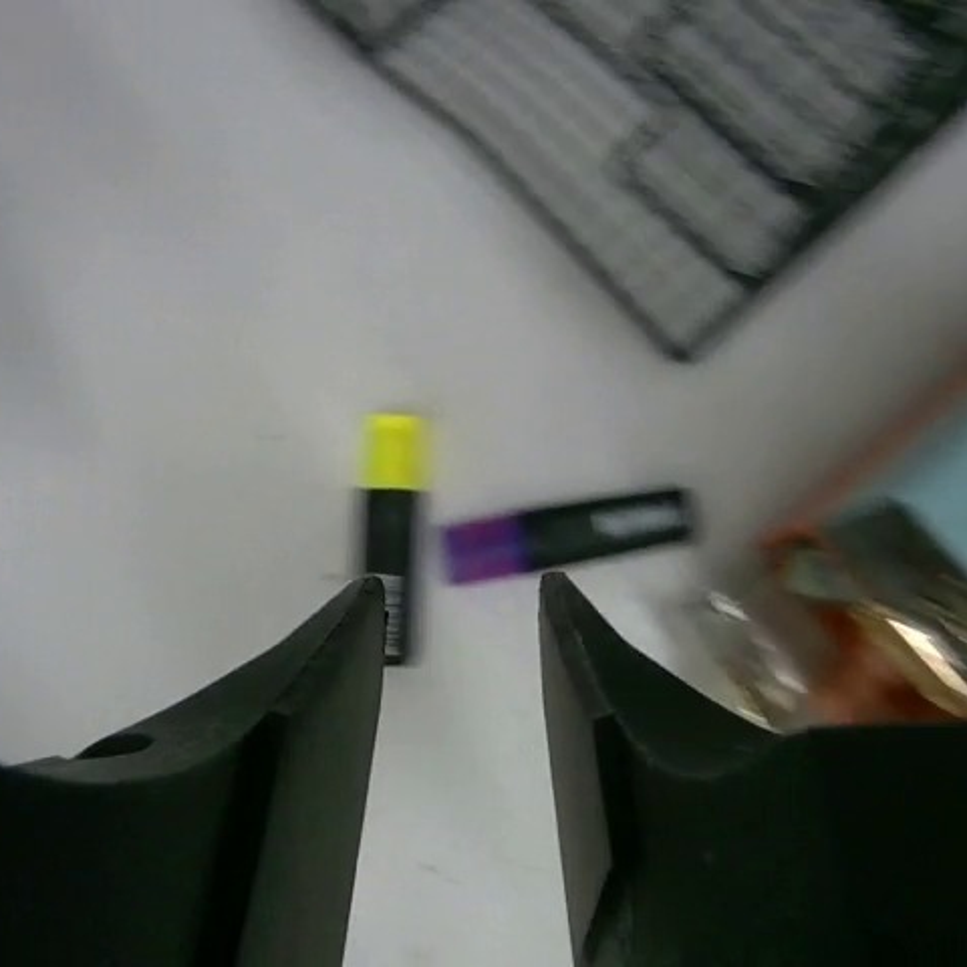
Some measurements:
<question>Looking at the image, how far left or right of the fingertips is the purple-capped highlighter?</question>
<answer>right by 26 millimeters</answer>
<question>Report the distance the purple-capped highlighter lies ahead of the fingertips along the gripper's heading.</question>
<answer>109 millimeters</answer>
